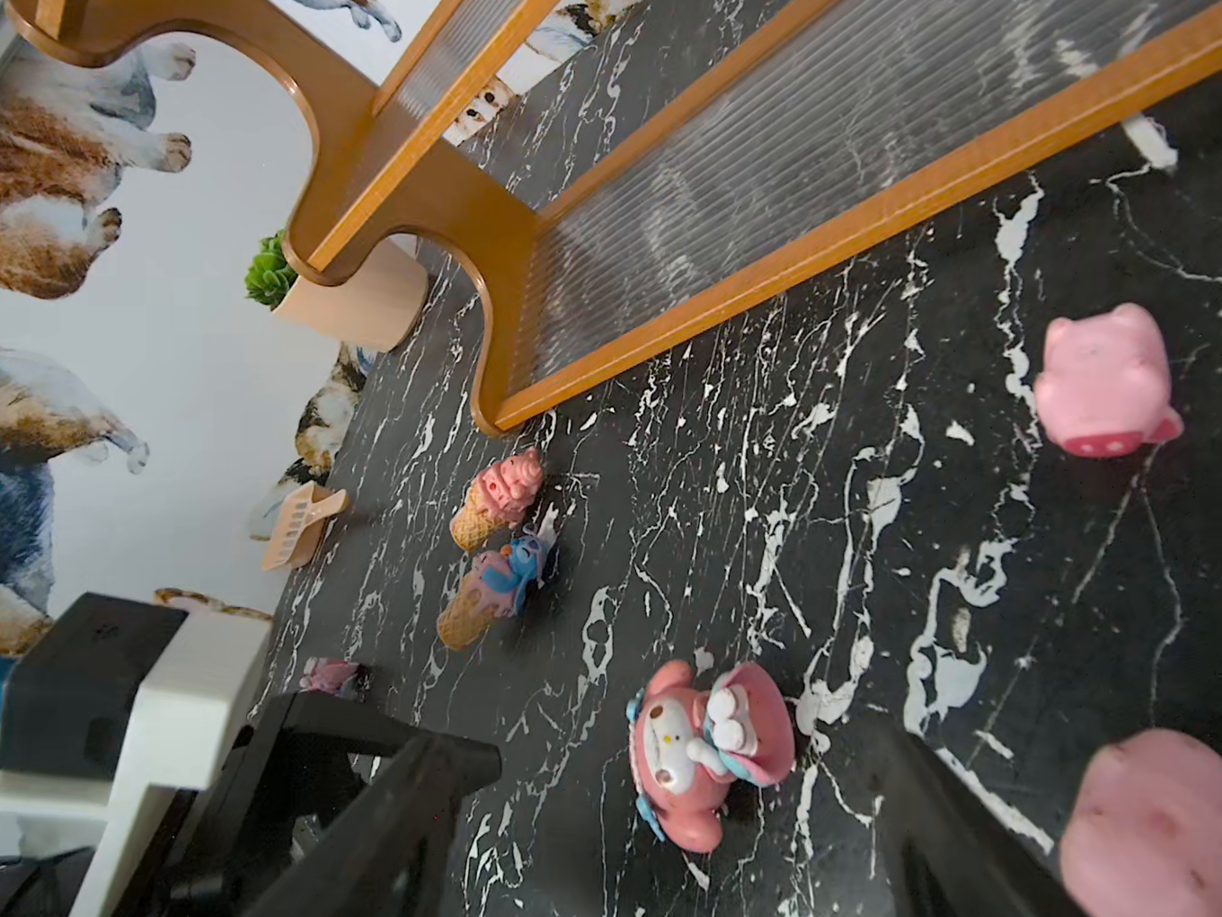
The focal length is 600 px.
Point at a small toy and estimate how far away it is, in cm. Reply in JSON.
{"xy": [1102, 387], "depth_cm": 16.8}
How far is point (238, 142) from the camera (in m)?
0.72
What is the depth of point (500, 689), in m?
0.35
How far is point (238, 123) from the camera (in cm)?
72.1
